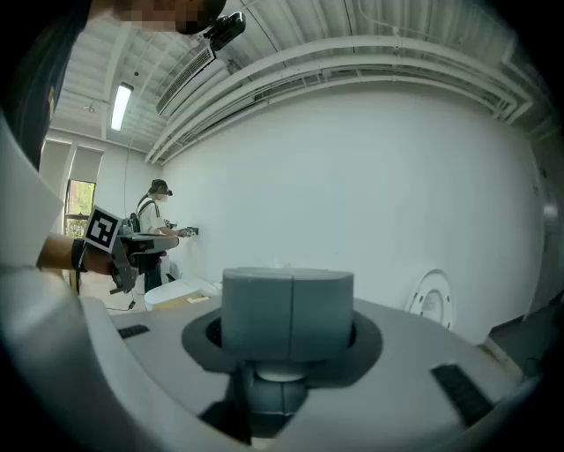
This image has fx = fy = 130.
Q1. Need depth of the spot at 174,286 from the camera. Measure in metres. Format: JSON
A1. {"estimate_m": 1.152}

Q2. What is the distance between the camera and the spot at 375,149 (metres)? Format: JSON
A2. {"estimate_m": 0.747}

Q3. Say which is nearer to the lens: the spot at 246,179 or the spot at 402,192. Format: JSON
A3. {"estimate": "spot at 402,192"}

Q4. checking depth order, the spot at 346,139 or the spot at 289,104 nearer the camera? Format: JSON
A4. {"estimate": "spot at 346,139"}

Q5. The spot at 285,222 is how far from the camera (metres)? Format: JSON
A5. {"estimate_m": 1.051}

Q6. So how far is the spot at 285,222 from the spot at 174,286 (metres)? Format: JSON
A6. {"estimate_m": 1.420}

